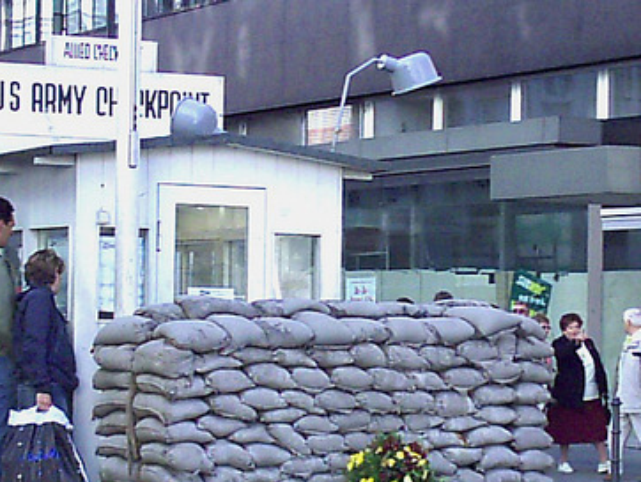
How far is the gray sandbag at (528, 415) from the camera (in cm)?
1019.5
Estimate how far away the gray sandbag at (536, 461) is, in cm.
1016.4
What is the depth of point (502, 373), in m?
10.047
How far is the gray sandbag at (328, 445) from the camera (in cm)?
947.7
